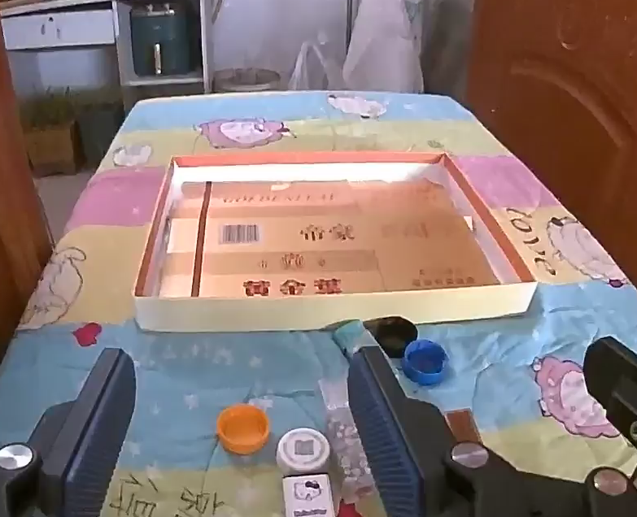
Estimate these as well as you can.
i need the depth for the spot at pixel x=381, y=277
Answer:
40.6 centimeters
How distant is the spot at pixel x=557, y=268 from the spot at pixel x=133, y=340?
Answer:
37.2 centimeters
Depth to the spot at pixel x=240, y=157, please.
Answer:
51.4 centimeters
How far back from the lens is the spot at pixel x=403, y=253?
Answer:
43.3 centimeters
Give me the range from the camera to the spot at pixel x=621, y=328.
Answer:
37.0 centimeters
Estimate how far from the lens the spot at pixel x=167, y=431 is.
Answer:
27.6 centimeters
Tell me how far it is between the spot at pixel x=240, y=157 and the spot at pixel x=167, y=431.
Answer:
31.8 centimeters
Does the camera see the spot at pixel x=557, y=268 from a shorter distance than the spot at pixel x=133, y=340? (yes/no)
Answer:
no
